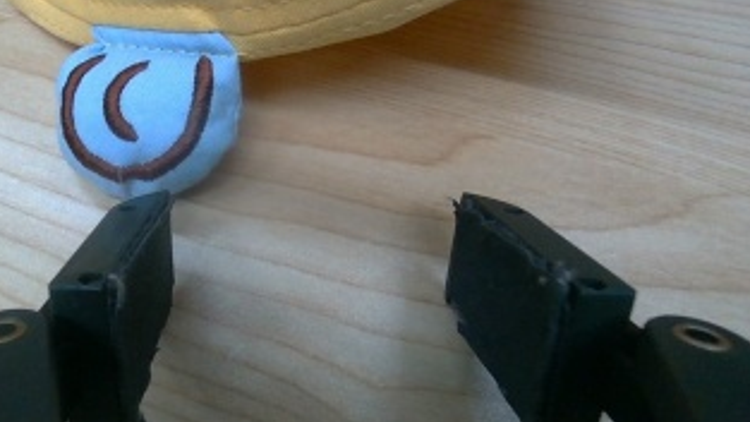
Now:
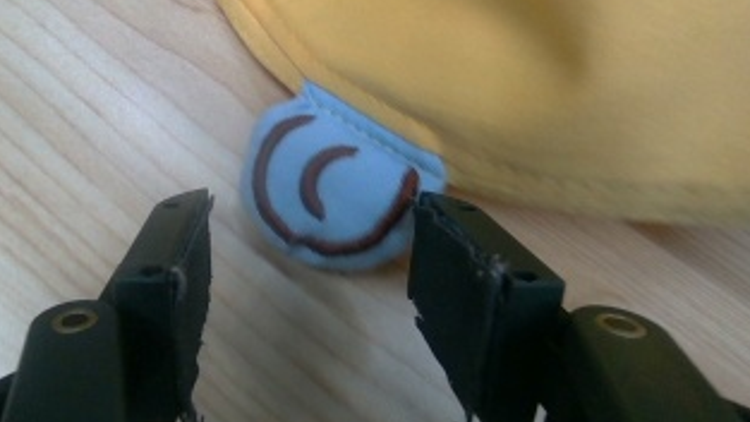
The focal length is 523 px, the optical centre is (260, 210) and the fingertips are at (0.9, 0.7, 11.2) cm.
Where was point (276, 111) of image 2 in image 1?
[70, 61]
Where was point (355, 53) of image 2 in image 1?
out of view
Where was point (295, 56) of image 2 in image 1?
[76, 8]
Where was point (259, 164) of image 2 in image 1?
[65, 114]
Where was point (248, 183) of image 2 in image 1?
[62, 139]
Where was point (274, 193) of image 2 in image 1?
[86, 135]
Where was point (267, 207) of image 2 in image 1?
[83, 152]
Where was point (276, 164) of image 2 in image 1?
[80, 107]
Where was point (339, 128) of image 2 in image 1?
[130, 53]
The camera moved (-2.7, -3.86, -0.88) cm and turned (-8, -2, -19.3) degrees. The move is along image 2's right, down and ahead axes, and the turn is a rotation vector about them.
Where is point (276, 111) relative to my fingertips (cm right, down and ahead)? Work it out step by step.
Same point in image 1: (70, 61)
Lens distortion: small
With the camera's turn undone = (70, 61) rotated by (8, 2, 19.3) degrees = (155, -74)
Shift in y = -74 − 111 = -185 px
Pixels from centre = -74 − 210 = -284 px
Depth = (focal length × move down − pixels from centre × move ahead) ÷ shift = (523 × (-3.86) − (-284) × (-0.88)) ÷ (-185) = (-2018.78 − 249.92) ÷ (-185) = -2268.7 ÷ (-185) = 12.3 cm
Right of the camera = (x − centre x) × depth ÷ focal length = (276 − 260) × 12.3 ÷ 523 = 0.4 cm
Down from the camera = (y − centre y) × depth ÷ focal length = (111 − 210) × 12.3 ÷ 523 = -2.3 cm
Offset = (right, down, depth) − fingertips = (0.4, -2.3, 12.3) − (0.9, 0.7, 11.2) = (-0.5, -3.0, 1.1) cm
Between the fingers? no
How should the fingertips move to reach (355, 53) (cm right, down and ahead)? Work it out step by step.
Same point in image 1: out of view, so can't triangulate
Depth by eye ≈ 12.0 cm
Right of the camera = (x − centre x) × depth ÷ focal length = (355 − 260) × 12.0 ÷ 523 = 2.2 cm
Down from the camera = (y − centre y) × depth ÷ focal length = (53 − 210) × 12.0 ÷ 523 = -3.6 cm
Offset = (right, down, depth) − fingertips = (2.2, -3.6, 12.0) − (0.9, 0.7, 11.2) = (1.3, -4.3, 0.8) cm
Between the fingers? no
